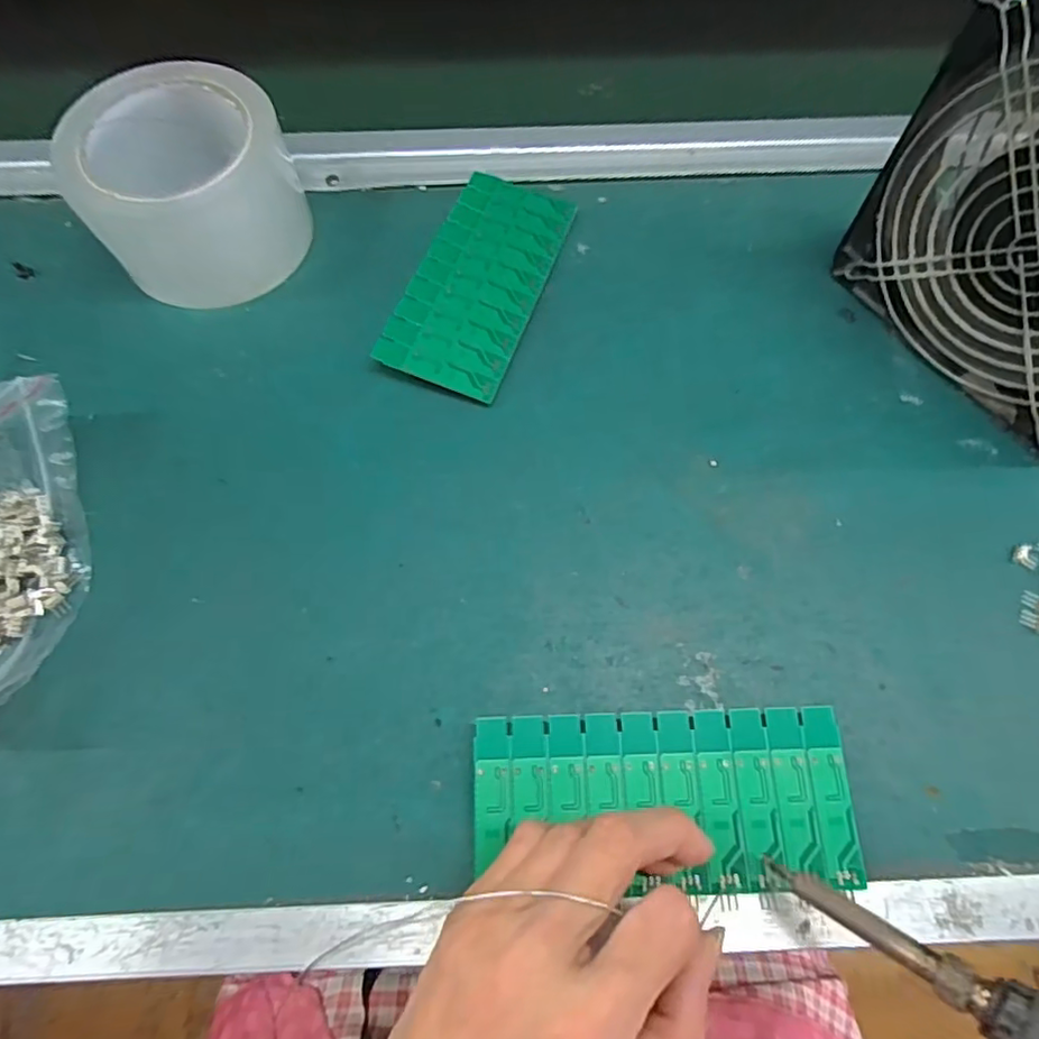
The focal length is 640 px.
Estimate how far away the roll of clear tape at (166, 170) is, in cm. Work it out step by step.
Edges: (57, 188), (303, 188)
Real size: about 12.7 cm
Size in pixels = 303 - 57 = 246 px
Depth = focal length * real size / size in pixels = 640 * 12.7 / 246 = 33.0 cm
